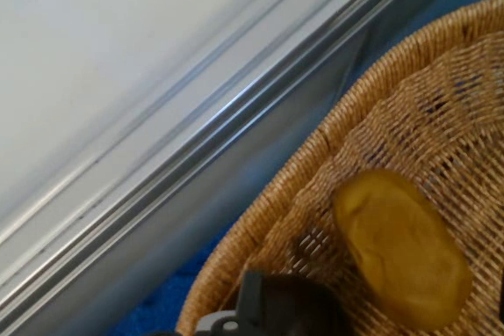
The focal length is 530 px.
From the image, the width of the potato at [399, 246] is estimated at 5.0 centimetres.
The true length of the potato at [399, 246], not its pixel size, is 9.0 centimetres.
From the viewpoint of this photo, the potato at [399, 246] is 27.0 centimetres away.
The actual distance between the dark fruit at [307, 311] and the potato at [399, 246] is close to 5.7 centimetres.
